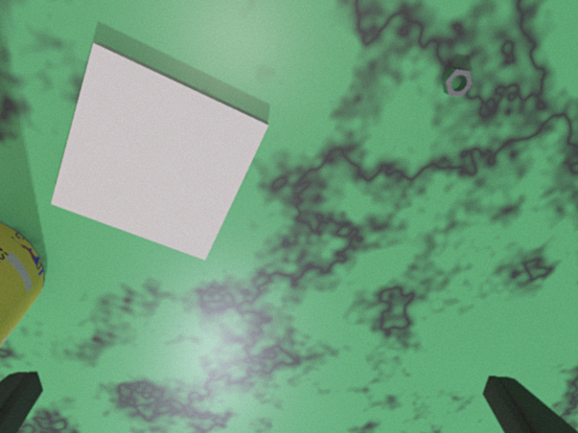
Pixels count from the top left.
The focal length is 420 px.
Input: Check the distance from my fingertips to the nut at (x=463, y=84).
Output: 138 mm
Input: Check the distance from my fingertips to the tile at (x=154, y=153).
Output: 106 mm
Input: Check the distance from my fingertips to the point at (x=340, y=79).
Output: 119 mm
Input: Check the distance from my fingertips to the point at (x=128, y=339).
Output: 142 mm
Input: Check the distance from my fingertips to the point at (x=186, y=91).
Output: 110 mm
